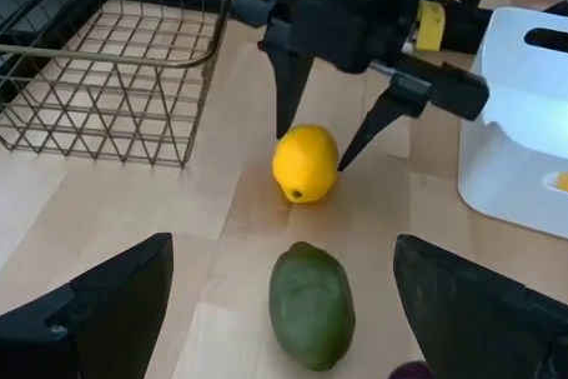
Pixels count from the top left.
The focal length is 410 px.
From the jaws, the lemon located at (306, 153) is off to the right as seen in the photo.
As viewed by the camera, the green oval fruit located at (312, 312) sits, relative to the gripper fingers, on the right.
the on-screen vertical direction for getting the green oval fruit located at (312, 312) to the lemon located at (306, 153) is up
